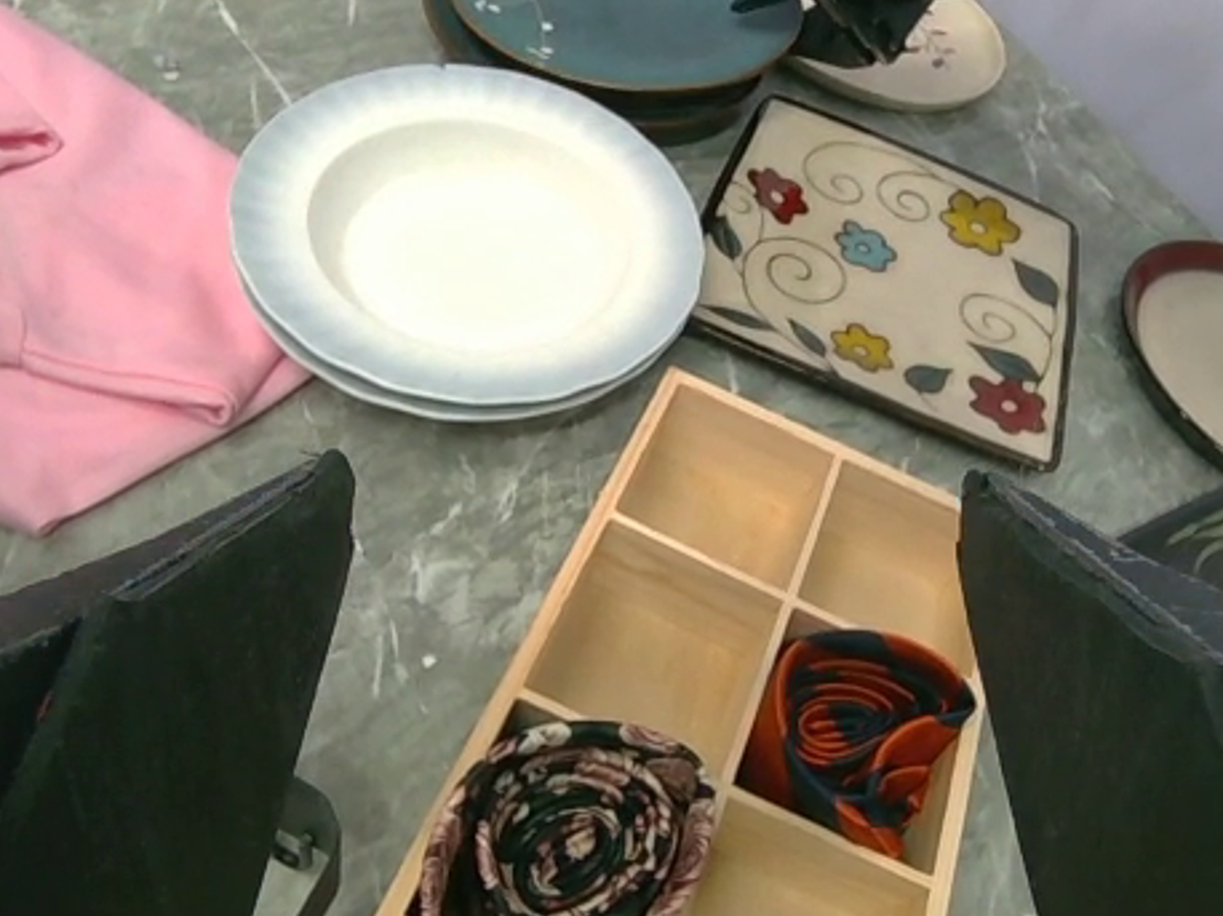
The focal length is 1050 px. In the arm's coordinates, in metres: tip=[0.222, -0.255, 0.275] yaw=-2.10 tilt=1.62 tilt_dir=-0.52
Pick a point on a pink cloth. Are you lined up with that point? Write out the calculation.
Pink cloth: at (54, 337)
Where the gripper would land if lowered straight down: (470, 890)
Gap right in the picture ≈ -0.190 m
Gap up in the picture ≈ 0.191 m
Picture right, in the arm's axes = (cos(yaw), sin(yaw)) = (cos(-2.10), sin(-2.10)) = (-0.505, -0.863)
Picture up, in the arm's axes = (-sin(yaw), cos(yaw)) = (0.863, -0.505)
Move = gap right × picture right + gap up × picture up = -0.190 × (-0.505, -0.863) + 0.191 × (0.863, -0.505) = (0.261, 0.068) m
Target = tip + move = (0.222, -0.255) + (0.261, 0.068) = (0.483, -0.187) m
Length of the move = √(0.261² + 0.068²) = 0.270 m
Lined up (within 0.02 m)? 0.270 ≥ 0.02, so no
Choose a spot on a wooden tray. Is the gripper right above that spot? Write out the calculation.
Wooden tray: at (743, 532)
Where the gripper would land if lowered straight down: (470, 890)
Gap right in the picture ≈ 0.099 m
Gap up in the picture ≈ 0.167 m
Picture right, in the arm's axes = (cos(yaw), sin(yaw)) = (cos(-2.10), sin(-2.10)) = (-0.505, -0.863)
Picture up, in the arm's axes = (-sin(yaw), cos(yaw)) = (0.863, -0.505)
Move = gap right × picture right + gap up × picture up = 0.099 × (-0.505, -0.863) + 0.167 × (0.863, -0.505) = (0.094, -0.170) m
Target = tip + move = (0.222, -0.255) + (0.094, -0.170) = (0.316, -0.425) m
Length of the move = √(0.094² + (-0.170)²) = 0.194 m
Lined up (within 0.02 m)? 0.194 ≥ 0.02, so no
